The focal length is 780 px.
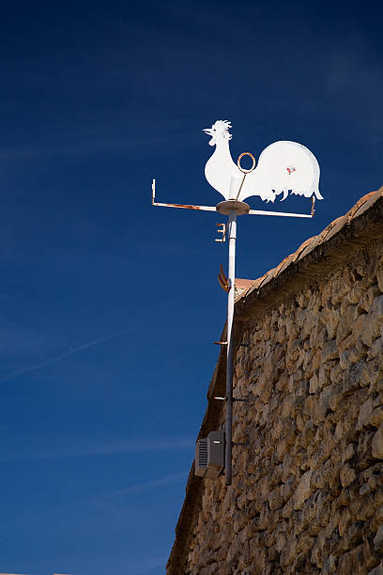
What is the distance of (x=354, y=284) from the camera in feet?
13.7

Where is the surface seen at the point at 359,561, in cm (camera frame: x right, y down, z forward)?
(79, 129, 365)

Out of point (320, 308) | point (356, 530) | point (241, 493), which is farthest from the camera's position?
point (241, 493)

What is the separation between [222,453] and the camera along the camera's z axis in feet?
19.1

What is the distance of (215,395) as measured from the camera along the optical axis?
21.9ft

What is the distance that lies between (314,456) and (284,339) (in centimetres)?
101

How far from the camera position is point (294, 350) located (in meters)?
4.98

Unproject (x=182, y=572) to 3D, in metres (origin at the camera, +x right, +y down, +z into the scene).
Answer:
(-0.08, 2.66, 7.24)

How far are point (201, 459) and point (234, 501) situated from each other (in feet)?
1.30

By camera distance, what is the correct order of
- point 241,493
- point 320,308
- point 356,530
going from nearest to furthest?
point 356,530
point 320,308
point 241,493

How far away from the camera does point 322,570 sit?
4027mm

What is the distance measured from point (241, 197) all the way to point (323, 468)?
263 centimetres

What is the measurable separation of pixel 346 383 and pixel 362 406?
234 mm

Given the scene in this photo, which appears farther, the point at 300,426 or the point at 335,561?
the point at 300,426

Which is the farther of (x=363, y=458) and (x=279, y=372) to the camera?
(x=279, y=372)

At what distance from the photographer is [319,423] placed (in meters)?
4.39

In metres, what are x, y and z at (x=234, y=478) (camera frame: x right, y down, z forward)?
(0.33, 1.46, 5.92)

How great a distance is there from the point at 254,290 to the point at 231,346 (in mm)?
584

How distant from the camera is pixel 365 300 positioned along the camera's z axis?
13.2 ft

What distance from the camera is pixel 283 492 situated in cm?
479

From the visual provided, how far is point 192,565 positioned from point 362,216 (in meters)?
4.19

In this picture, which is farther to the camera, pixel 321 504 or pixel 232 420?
pixel 232 420

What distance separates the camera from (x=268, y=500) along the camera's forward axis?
5059mm
